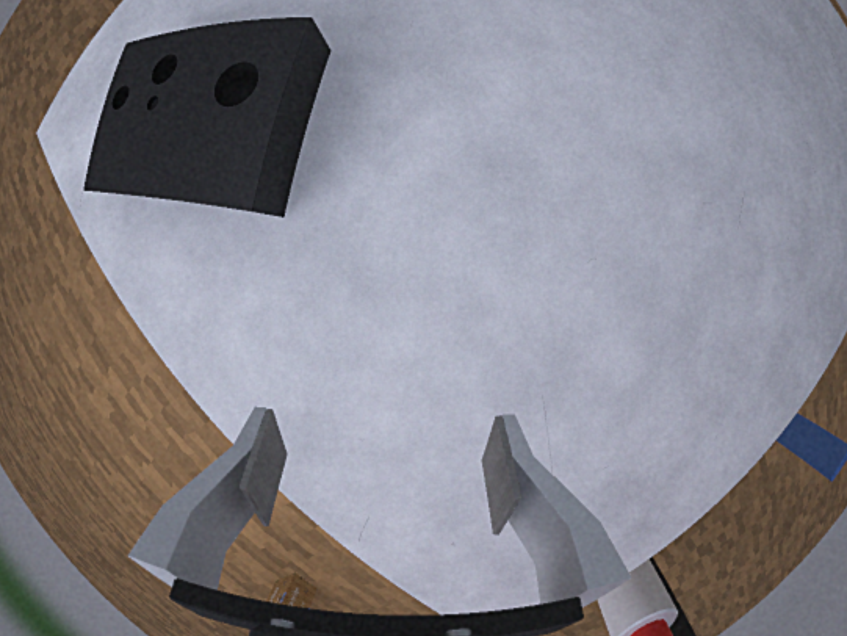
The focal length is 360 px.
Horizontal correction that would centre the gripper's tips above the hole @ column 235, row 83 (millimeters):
186 millimetres
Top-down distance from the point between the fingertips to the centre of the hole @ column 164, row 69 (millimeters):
246 millimetres
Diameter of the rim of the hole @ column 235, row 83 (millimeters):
30 millimetres
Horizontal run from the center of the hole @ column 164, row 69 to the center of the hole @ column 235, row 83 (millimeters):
68 millimetres
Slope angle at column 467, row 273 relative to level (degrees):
0 deg
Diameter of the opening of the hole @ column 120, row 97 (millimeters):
19 millimetres
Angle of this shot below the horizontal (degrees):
80 deg
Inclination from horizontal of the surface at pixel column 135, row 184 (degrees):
0 deg
